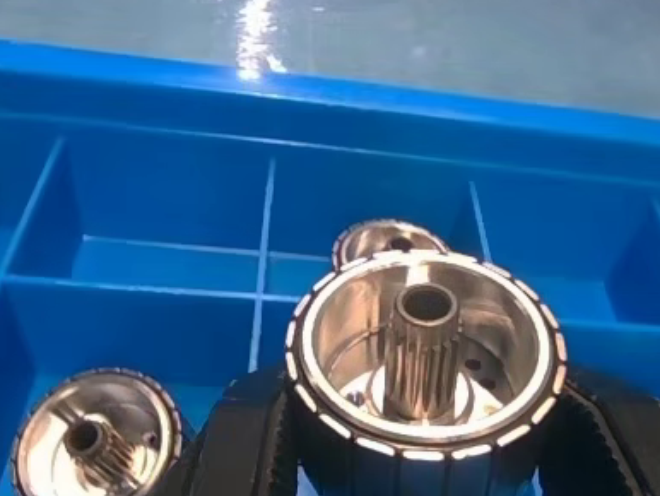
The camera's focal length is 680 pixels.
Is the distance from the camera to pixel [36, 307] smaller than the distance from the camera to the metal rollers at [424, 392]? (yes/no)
No
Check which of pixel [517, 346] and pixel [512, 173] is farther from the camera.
For pixel [517, 346] versus pixel [512, 173], the deeper object is pixel [512, 173].
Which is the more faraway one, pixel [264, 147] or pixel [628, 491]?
Ranking pixel [264, 147] and pixel [628, 491] by depth, the farther comes out as pixel [264, 147].
